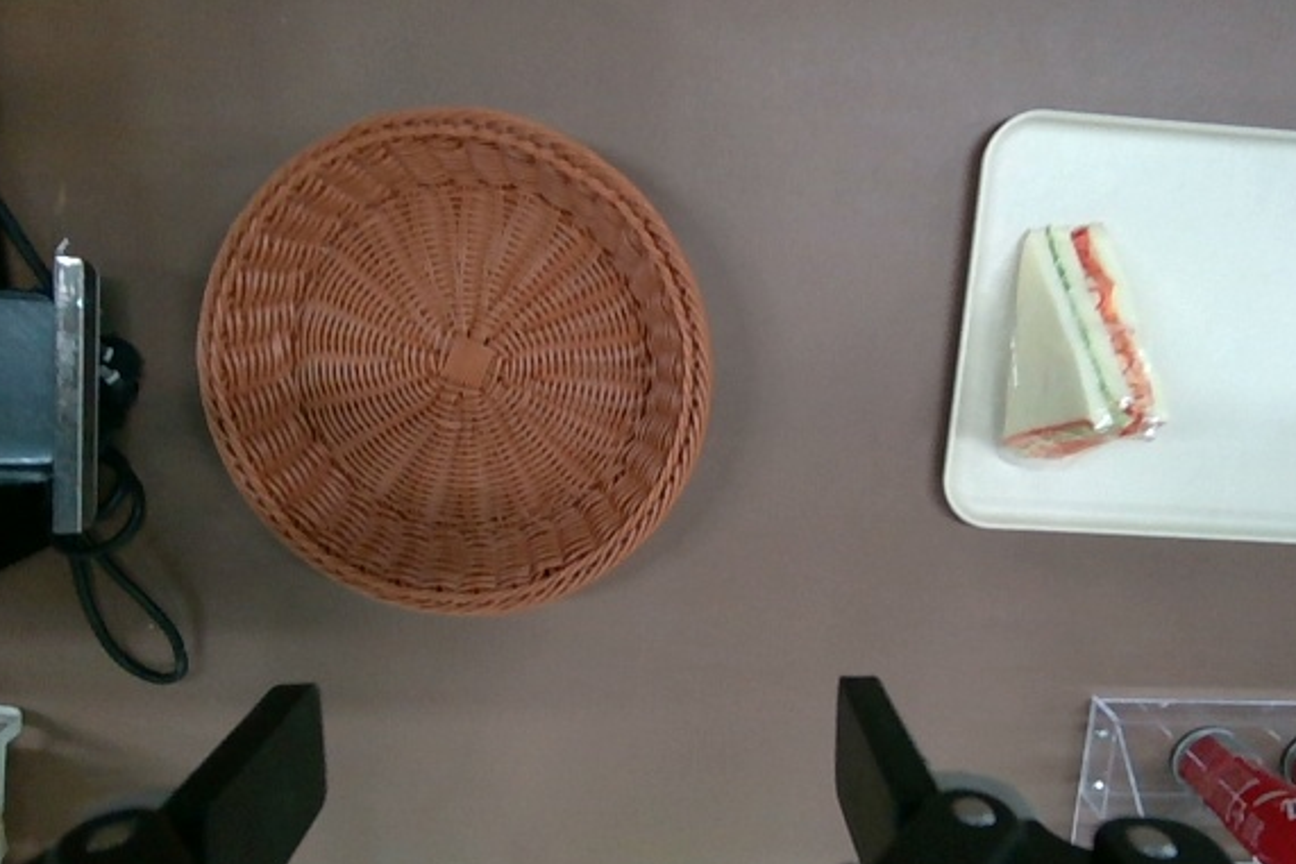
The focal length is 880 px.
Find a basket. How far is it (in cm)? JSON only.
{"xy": [455, 339], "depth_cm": 54.3}
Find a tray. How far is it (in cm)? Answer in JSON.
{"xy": [1263, 239], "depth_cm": 56.0}
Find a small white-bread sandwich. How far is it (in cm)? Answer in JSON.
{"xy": [1081, 379], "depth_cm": 48.9}
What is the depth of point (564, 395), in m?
0.55
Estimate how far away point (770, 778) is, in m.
0.62
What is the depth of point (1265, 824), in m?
0.52
